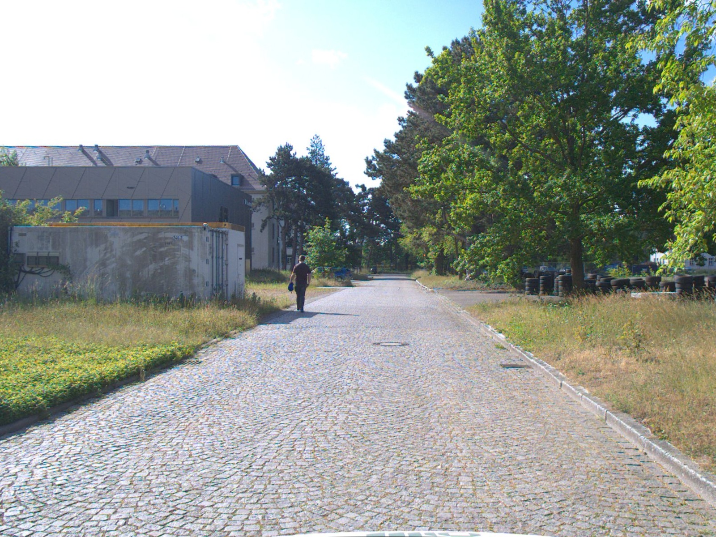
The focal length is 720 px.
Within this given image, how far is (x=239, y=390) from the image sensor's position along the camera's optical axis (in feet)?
30.3

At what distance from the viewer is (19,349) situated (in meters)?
12.3

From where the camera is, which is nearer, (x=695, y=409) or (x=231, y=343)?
(x=695, y=409)

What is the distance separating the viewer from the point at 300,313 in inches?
918

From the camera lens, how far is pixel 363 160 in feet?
165

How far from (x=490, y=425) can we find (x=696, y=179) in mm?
3626

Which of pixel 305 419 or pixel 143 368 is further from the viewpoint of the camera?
pixel 143 368

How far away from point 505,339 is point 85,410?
9.10 m

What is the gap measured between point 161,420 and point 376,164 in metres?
47.1

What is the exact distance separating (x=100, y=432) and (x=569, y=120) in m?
17.6

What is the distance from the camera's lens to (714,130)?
8412 millimetres

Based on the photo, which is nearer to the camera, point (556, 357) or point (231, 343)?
point (556, 357)

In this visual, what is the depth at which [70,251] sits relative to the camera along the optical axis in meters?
22.0

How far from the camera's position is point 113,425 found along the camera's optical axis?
287 inches

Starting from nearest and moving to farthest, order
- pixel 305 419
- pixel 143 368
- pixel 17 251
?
pixel 305 419
pixel 143 368
pixel 17 251

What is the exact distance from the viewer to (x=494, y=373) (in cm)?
1065

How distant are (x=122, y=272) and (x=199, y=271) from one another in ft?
7.59

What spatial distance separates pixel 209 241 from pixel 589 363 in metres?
14.2

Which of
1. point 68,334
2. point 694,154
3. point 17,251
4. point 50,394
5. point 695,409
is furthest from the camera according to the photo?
point 17,251

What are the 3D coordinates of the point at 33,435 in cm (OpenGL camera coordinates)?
(-305, -150, -693)

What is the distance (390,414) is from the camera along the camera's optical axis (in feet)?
25.1

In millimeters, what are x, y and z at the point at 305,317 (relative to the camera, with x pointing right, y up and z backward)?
(-1534, -1380, -21282)

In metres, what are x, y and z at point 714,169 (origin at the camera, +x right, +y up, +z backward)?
(4.22, 1.12, -8.41)
